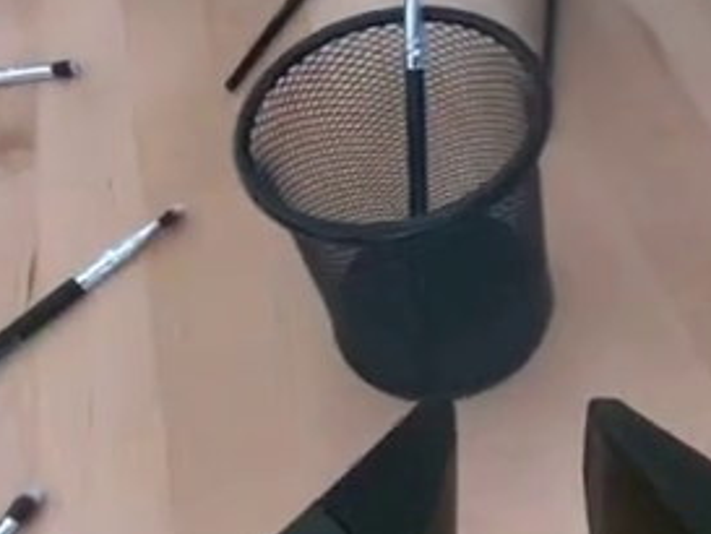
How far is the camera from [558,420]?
277mm

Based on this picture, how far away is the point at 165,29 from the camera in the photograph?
1.539ft

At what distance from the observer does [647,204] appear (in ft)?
1.064

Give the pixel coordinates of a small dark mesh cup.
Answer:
(399, 217)

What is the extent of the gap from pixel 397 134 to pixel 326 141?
2.3 cm

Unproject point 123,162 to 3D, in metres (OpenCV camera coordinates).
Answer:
(-0.105, -0.047, 0.409)

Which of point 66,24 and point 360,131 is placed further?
point 66,24

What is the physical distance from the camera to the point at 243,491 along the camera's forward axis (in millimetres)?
289

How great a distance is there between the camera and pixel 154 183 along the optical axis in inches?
15.56

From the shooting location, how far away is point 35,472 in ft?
1.029

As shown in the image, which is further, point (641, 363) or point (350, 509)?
point (641, 363)

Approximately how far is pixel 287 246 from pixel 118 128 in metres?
0.125

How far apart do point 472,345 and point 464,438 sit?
3.4 centimetres

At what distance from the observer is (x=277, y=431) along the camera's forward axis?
0.300 metres

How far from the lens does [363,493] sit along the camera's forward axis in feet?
0.253

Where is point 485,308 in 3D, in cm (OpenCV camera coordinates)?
(4.0, 1.3, 25.9)

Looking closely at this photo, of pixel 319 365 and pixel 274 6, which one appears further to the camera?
pixel 274 6

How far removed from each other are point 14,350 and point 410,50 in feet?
0.676
